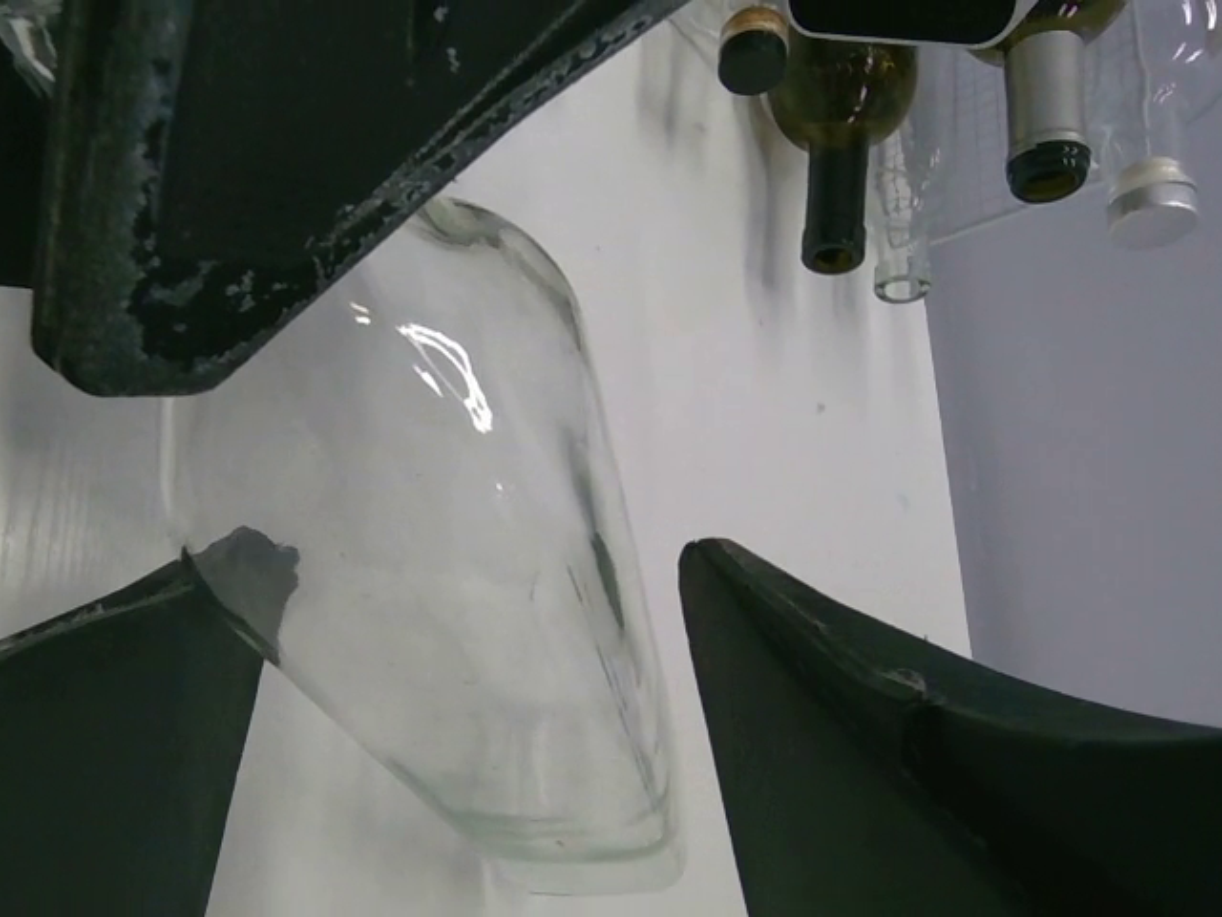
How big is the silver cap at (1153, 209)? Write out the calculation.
True size ≈ 4.0 cm
Edge pixels: (1153, 159), (1153, 247)
Size in the image = 247 - 159 = 88 px
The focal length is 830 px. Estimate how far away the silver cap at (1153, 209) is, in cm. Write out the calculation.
Distance from the camera = focal length × true size / size in the image = 830 × 4.0 / 88 = 37.7 cm
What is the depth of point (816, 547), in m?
0.428
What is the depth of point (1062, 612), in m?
0.538
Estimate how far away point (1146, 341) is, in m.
0.519
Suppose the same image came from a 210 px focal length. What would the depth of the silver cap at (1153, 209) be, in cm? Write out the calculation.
Distance from the camera = focal length × true size / size in the image = 210 × 4.0 / 88 = 9.5 cm
